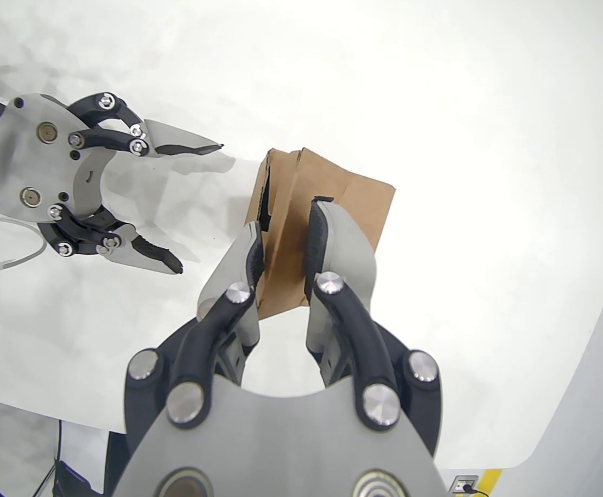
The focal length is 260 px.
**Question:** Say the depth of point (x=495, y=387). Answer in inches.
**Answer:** 12.6 inches

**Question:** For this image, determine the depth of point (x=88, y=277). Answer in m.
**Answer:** 0.230 metres

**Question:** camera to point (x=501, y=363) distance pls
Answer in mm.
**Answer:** 313 millimetres

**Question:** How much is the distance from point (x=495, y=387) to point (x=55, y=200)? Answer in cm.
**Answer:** 46.7 centimetres

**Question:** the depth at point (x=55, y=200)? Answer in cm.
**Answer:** 14.4 centimetres

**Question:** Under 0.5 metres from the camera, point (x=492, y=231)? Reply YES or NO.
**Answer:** YES

